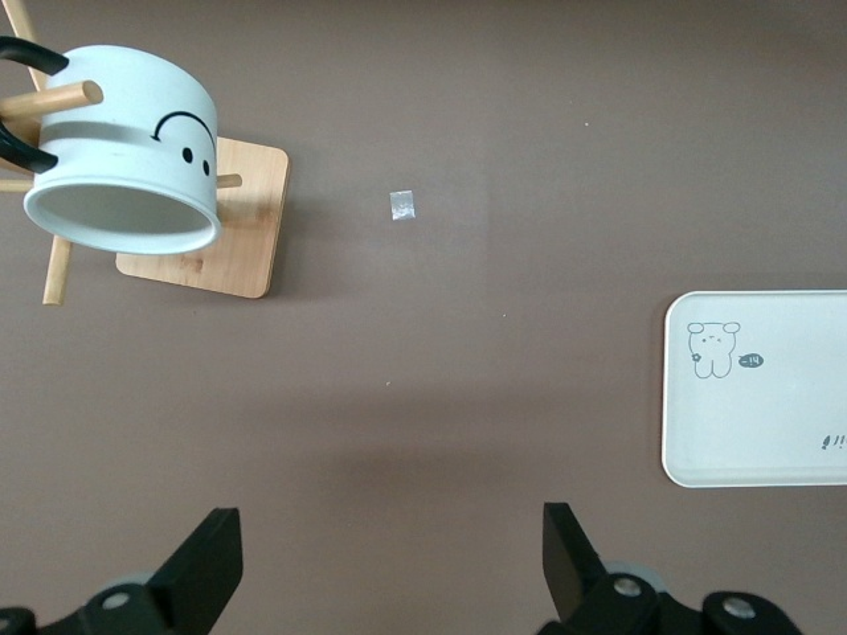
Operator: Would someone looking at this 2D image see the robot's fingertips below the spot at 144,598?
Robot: No.
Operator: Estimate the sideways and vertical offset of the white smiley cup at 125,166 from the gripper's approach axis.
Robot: Left 0.142m, up 0.133m.
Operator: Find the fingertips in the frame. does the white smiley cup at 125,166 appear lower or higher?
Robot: Higher.
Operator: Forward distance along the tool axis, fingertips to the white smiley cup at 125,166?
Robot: 0.104m.
